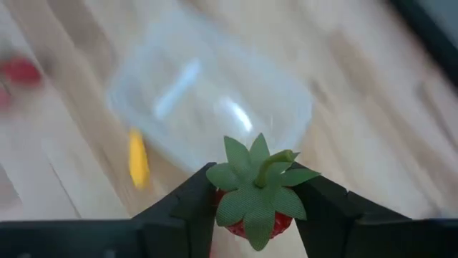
[request] If this photo were flipped top-to-bottom, which side of the green stem at (285, 156) would the red strawberry at (18, 69) be on: left or right?
[reply] Left
[request] To keep a tool well away from the red strawberry at (18, 69), on which side of the green stem at (285, 156) should it wait, right or left in the image?
[reply] Right
